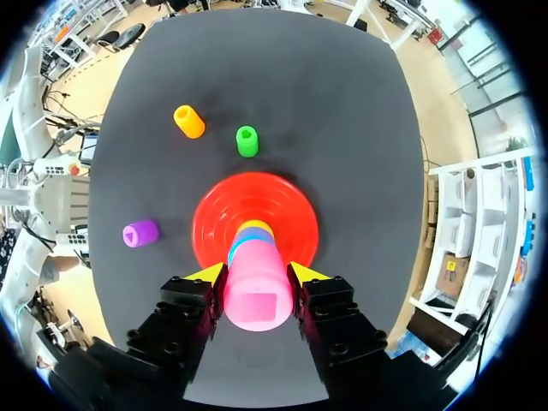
measured distance the spot at (279, 154) to the pink cylinder at (255, 292): 210 mm
measured distance the spot at (284, 228) to the spot at (353, 336): 184 mm
measured distance the spot at (408, 181) to the spot at (240, 178): 306 mm
measured distance the spot at (163, 211) to the spot at (187, 201): 46 mm
distance from camera to the spot at (284, 228): 228 mm
